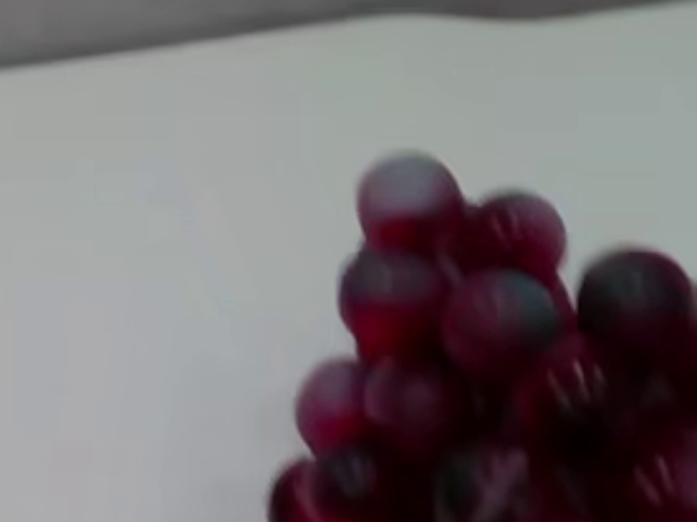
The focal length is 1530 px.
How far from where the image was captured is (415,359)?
0.238m

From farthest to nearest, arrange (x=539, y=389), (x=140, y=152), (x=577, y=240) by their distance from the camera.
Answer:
(x=140, y=152)
(x=577, y=240)
(x=539, y=389)

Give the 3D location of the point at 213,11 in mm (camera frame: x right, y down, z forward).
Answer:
(-44, -82, 498)

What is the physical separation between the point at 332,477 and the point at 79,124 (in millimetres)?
230

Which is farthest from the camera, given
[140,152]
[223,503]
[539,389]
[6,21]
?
[6,21]

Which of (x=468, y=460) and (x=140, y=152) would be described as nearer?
(x=468, y=460)

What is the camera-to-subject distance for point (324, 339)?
33.5cm

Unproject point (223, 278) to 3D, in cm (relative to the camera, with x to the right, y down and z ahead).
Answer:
(-2.9, 0.4, 36.2)

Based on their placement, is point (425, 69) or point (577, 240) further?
point (425, 69)

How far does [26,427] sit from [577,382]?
14.3cm

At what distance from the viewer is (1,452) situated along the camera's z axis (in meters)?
0.314

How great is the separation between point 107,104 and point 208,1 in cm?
6.0

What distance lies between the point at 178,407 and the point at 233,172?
0.344 ft

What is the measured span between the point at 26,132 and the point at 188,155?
5.7cm

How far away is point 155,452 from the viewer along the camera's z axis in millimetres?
307

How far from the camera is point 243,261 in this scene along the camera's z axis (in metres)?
0.368

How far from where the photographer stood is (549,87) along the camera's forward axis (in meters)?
0.431

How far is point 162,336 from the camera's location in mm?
344

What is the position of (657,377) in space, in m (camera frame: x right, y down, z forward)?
(0.044, 0.017, 0.224)

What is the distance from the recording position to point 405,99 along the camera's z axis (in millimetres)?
436

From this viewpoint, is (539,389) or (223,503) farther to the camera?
(223,503)

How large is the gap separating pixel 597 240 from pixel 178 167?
0.121m

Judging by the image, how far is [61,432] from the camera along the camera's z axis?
31.7 centimetres
